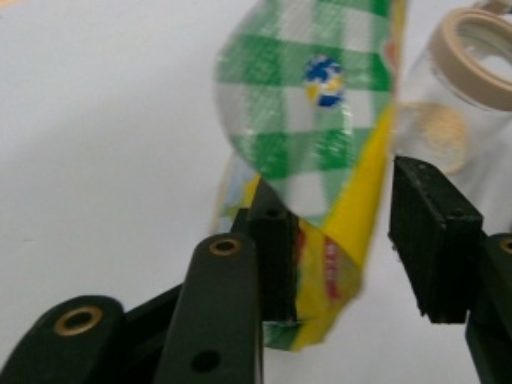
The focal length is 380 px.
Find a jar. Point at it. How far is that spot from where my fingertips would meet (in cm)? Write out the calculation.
Where the fingertips would meet: pixel (342, 189), depth ≈ 11.2 cm
Jar: pixel (478, 77), depth ≈ 21.9 cm
Ahead = object depth - fingertip depth = 21.9 - 11.2 = 10.7 cm
Right of the fingertips ≈ 8.9 cm
Down from the fingertips ≈ -6.4 cm
Total distance = √(ahead² + right² + down²) = √(10.7² + 8.9² + (-6.4)²) = 15.3 cm
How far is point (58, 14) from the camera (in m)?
0.284
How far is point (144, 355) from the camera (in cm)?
6.2
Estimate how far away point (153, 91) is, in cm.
27.0
